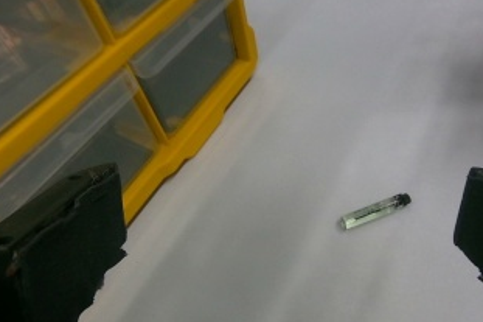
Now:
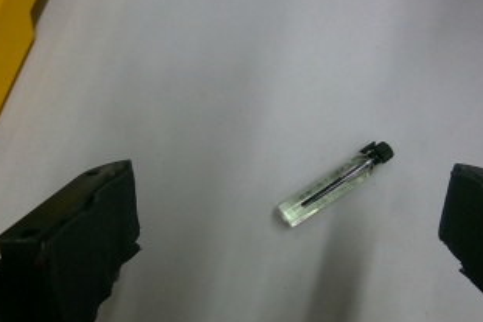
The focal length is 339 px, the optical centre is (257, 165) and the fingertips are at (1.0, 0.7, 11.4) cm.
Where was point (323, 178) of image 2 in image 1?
[370, 206]
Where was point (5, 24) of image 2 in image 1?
[216, 110]
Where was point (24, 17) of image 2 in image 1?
[222, 109]
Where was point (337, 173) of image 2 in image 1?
[377, 205]
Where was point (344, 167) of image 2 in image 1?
[381, 203]
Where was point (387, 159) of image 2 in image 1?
[407, 203]
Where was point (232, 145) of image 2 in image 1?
[320, 184]
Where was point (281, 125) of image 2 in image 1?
[349, 178]
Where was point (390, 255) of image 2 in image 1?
[404, 256]
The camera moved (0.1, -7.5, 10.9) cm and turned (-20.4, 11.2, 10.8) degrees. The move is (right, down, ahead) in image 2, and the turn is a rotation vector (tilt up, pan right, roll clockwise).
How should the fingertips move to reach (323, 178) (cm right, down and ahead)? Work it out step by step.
Same point in image 1: (370, 206)
Lens distortion: small
With the camera's turn undone = (370, 206) rotated by (20.4, -11.2, -10.8) degrees = (296, 69)
Disparity in y = 69 − 178 = -109 px
Pixels from centre = 69 − 165 = -96 px
Depth = (focal length × move down − pixels from centre × move ahead) ÷ disparity = (339 × (-7.5) − (-96) × 10.9) ÷ (-109) = (-2542.5 − (-1046.4)) ÷ (-109) = -1496.1 ÷ (-109) = 13.7 cm
Right of the camera = (x − centre x) × depth ÷ focal length = (323 − 257) × 13.7 ÷ 339 = 2.7 cm
Down from the camera = (y − centre y) × depth ÷ focal length = (178 − 165) × 13.7 ÷ 339 = 0.5 cm
Offset = (right, down, depth) − fingertips = (2.7, 0.5, 13.7) − (1.0, 0.7, 11.4) = (1.7, -0.2, 2.3) cm
Between the fingers? no
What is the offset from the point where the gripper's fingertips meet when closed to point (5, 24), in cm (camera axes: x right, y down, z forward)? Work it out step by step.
Same point in image 1: (216, 110)
Lens distortion: small
With the camera's turn undone = (216, 110) rotated by (20.4, -11.2, -10.8) degrees = (111, -16)
Disparity in x = 111 − 5 = 106 px
Pixels from centre = 111 − 257 = -146 px
Depth = (focal length × move right − pixels from centre × move ahead) ÷ disparity = (339 × 0.1 − (-146) × 10.9) ÷ 106 = (33.9 − (-1591.4)) ÷ 106 = 1625.3 ÷ 106 = 15.3 cm
Right of the camera ≈ -11.6 cm
Down from the camera ≈ -6.5 cm
Offset = (right, down, depth) − fingertips = (-11.6, -6.5, 15.3) − (1.0, 0.7, 11.4) = (-12.6, -7.2, 3.9) cm
Between the fingers? no
